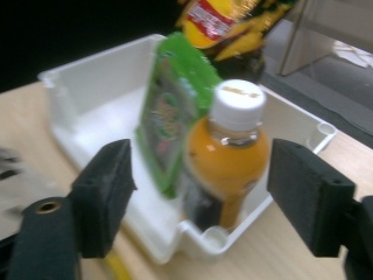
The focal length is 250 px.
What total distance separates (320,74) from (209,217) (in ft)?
5.980

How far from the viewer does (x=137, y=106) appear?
395mm

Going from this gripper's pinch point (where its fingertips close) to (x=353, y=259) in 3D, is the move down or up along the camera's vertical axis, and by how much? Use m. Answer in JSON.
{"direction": "down", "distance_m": 0.024}

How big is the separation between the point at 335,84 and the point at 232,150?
1.781 meters

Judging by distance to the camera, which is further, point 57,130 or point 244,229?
point 57,130

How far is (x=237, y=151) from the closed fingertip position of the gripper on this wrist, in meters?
0.052

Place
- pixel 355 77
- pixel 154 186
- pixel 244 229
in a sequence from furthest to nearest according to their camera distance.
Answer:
pixel 355 77 → pixel 154 186 → pixel 244 229

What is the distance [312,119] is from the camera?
275 mm

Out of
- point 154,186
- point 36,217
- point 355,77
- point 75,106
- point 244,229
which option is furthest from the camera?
point 355,77

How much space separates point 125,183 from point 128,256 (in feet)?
0.599

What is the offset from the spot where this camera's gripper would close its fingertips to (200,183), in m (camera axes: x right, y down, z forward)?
(0.004, 0.024, 0.068)

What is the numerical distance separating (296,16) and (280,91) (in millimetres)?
421

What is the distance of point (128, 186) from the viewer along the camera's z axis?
0.311 ft

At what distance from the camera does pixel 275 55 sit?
1856 millimetres

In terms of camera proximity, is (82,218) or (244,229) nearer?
(82,218)

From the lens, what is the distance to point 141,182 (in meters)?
0.300

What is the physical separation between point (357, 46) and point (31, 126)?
151.7 centimetres

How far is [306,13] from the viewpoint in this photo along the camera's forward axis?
1.413 metres

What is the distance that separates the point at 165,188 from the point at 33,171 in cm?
16.4

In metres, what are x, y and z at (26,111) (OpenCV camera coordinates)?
(-0.244, -0.044, 0.376)

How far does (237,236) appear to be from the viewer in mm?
179

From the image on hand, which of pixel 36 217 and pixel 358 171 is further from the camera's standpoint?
pixel 358 171

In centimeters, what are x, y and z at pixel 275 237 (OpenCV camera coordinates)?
(9.1, 10.0, 26.3)

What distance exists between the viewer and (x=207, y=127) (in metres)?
0.167

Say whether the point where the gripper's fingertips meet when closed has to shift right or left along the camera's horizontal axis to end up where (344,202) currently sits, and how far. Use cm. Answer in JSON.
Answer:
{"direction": "right", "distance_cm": 3.7}

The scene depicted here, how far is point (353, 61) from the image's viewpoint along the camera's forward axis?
1.855m

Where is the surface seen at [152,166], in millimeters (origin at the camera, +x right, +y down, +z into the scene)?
(-41, 31, 297)
